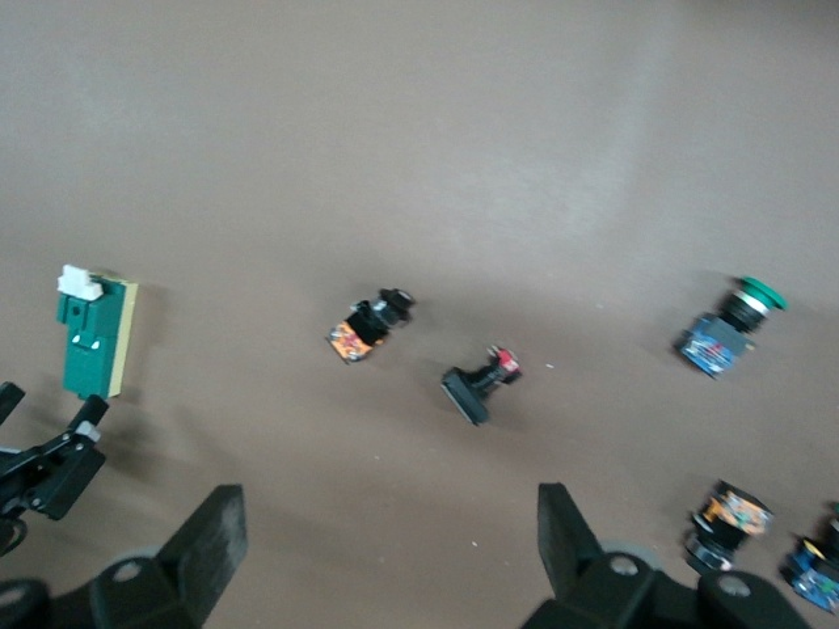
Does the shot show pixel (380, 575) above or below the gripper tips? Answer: Below.
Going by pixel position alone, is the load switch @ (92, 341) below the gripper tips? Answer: No.
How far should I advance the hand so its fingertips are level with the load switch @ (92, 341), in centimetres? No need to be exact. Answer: Roughly 33 cm.
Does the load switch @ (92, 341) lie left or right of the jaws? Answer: Left.
